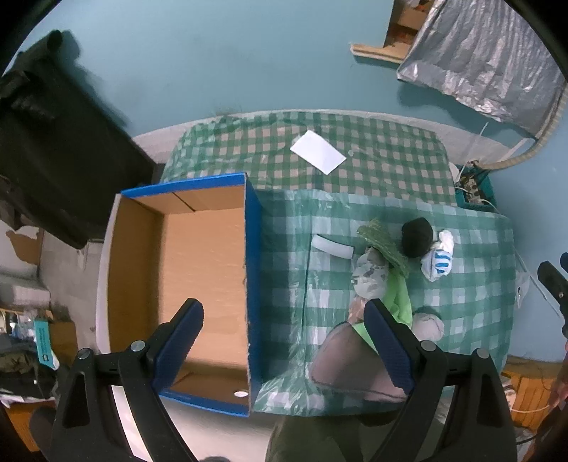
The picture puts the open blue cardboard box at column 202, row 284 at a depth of 346 mm.
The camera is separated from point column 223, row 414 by 562 mm.
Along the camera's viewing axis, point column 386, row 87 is 592 mm out.
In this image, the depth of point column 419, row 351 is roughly 66 mm.
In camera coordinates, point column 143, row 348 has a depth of 66 mm.
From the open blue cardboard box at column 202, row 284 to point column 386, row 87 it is 854 mm.
